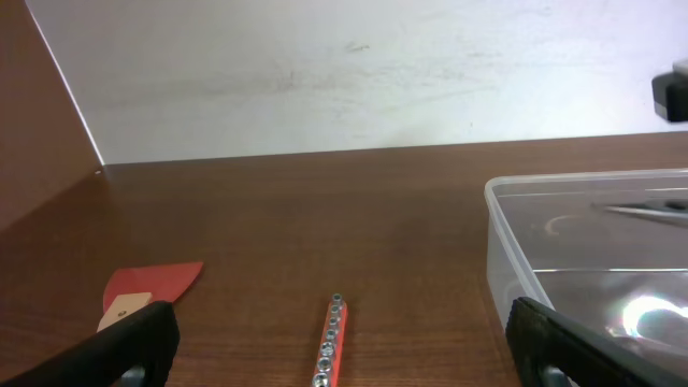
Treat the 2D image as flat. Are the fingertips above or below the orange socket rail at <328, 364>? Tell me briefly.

The fingertips appear above the orange socket rail at <328, 364> in the 2D image.

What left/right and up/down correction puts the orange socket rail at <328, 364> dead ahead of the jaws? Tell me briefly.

Just 0.4 inches left and 5.7 inches down.

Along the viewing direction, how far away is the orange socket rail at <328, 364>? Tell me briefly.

About 9.7 inches.

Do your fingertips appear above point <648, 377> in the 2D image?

Yes.

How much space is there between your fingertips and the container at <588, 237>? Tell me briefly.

Something like 12.3 inches.

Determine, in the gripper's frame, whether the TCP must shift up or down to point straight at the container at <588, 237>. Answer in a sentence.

It's down.

